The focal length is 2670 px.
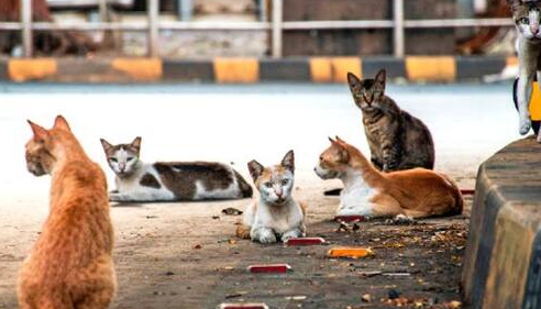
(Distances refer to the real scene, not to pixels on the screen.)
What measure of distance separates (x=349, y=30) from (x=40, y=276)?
26.5 metres

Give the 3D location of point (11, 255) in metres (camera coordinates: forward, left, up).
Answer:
(12.02, 1.16, -0.45)

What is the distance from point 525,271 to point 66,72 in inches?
1031

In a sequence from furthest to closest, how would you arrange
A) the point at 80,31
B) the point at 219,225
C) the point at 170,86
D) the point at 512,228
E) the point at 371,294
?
the point at 80,31
the point at 170,86
the point at 219,225
the point at 371,294
the point at 512,228

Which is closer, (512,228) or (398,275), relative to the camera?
(512,228)

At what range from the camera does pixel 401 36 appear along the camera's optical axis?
34.8 meters

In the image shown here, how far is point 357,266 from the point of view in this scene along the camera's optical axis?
1121 centimetres

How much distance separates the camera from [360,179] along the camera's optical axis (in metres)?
14.0

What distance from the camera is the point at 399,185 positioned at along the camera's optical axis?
13959 mm

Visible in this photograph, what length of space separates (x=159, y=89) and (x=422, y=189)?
17196 mm

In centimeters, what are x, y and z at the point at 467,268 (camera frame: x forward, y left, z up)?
(971, -72, -42)

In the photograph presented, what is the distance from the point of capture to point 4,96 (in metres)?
28.6

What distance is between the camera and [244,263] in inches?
455

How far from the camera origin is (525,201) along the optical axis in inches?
351

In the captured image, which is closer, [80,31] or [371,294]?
[371,294]

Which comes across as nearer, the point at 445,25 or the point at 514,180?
the point at 514,180

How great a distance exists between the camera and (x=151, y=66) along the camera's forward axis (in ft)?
112

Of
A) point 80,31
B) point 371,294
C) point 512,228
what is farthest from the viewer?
point 80,31

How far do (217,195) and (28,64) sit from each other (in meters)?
18.5

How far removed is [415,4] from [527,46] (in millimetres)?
22449

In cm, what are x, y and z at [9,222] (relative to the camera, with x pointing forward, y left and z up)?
(1400, 137, -36)

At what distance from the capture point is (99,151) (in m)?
19.4

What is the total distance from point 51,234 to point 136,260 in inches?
104
